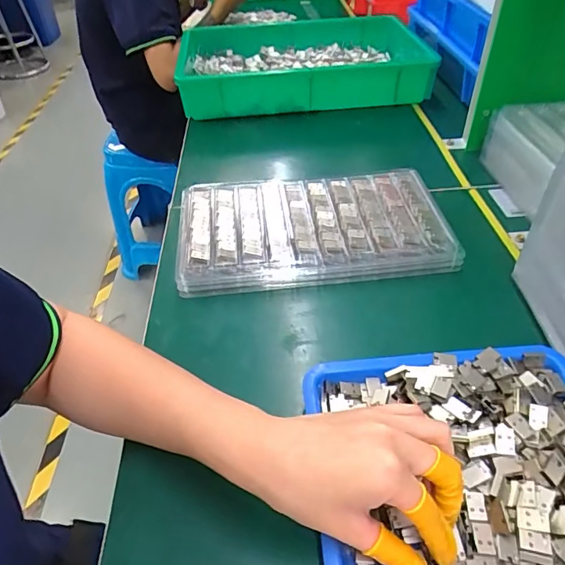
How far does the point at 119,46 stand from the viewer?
105.5 centimetres

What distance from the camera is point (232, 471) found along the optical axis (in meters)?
0.270

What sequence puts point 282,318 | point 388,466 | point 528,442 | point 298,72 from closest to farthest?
point 388,466 → point 528,442 → point 282,318 → point 298,72

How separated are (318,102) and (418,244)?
1.445 feet

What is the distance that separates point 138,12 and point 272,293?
81.1 cm

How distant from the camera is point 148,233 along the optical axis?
1902mm

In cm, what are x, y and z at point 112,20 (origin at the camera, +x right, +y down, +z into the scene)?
(-38.9, -59.9, 105.2)

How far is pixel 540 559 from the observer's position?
266 mm

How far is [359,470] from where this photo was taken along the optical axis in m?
0.243

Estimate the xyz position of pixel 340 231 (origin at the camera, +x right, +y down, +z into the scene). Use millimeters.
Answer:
(65, -57, 503)

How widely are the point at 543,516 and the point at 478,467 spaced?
0.145ft

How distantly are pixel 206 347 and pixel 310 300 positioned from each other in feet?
0.388

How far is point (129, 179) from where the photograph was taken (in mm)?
1422

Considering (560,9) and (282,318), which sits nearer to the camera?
(282,318)

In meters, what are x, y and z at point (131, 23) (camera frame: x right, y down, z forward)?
(-0.325, -0.559, 0.992)

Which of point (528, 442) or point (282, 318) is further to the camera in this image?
point (282, 318)

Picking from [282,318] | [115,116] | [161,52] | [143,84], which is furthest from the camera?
[115,116]

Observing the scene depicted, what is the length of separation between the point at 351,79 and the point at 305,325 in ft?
1.632

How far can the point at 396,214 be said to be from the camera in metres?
0.519

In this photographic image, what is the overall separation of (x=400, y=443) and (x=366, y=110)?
2.249ft

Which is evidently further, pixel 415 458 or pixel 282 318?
pixel 282 318

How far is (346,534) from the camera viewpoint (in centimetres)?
25.7

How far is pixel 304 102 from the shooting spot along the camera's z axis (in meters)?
0.802
